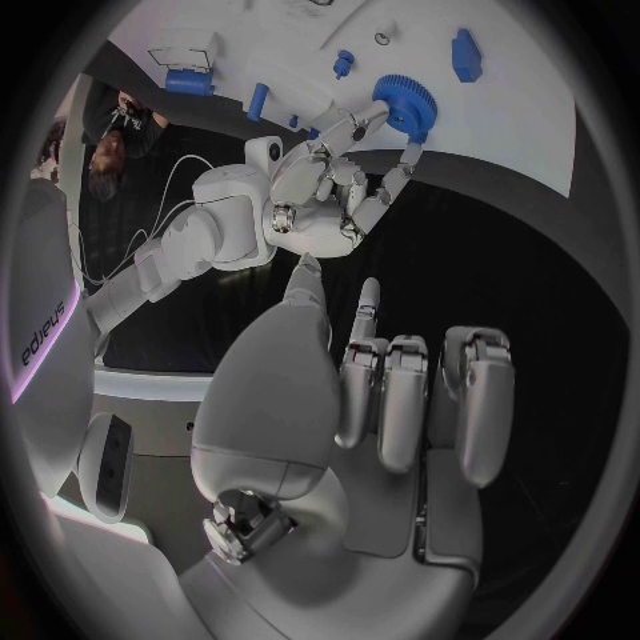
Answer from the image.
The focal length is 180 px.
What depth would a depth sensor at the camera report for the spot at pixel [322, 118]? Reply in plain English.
It's about 215 mm away.

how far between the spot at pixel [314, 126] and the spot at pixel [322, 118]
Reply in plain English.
About 44 mm.

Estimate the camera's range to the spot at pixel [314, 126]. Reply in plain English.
It's roughly 250 mm from the lens.

